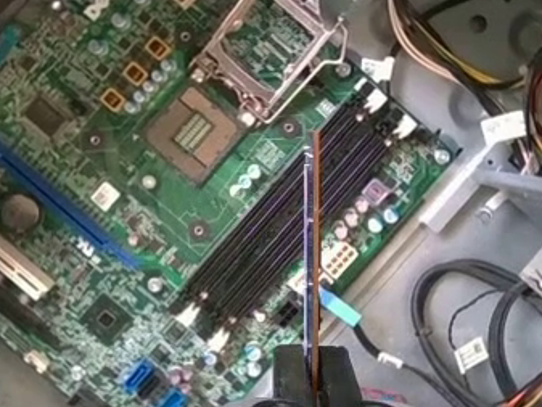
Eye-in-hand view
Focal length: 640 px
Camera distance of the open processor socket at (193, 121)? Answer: 34.5 centimetres
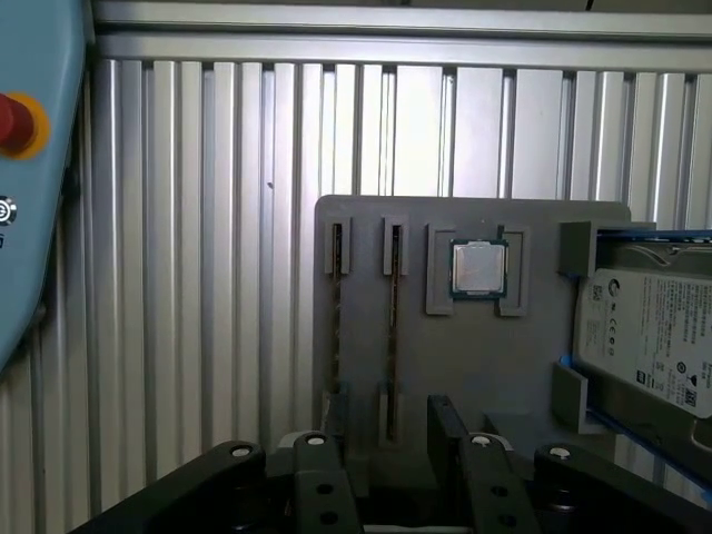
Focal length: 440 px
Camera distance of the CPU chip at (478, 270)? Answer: 27.5 centimetres
